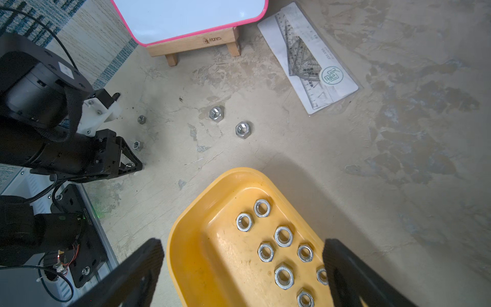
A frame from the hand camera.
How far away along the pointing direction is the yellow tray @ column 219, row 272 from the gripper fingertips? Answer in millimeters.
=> 91 millimeters
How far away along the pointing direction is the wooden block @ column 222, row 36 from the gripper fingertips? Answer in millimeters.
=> 299 millimeters
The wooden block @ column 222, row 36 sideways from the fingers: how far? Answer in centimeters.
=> Left by 3.8 centimeters
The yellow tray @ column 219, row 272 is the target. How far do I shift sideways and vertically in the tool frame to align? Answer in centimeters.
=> Left by 3.6 centimeters, down by 17.3 centimeters
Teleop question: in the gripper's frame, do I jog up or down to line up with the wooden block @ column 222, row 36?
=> Up
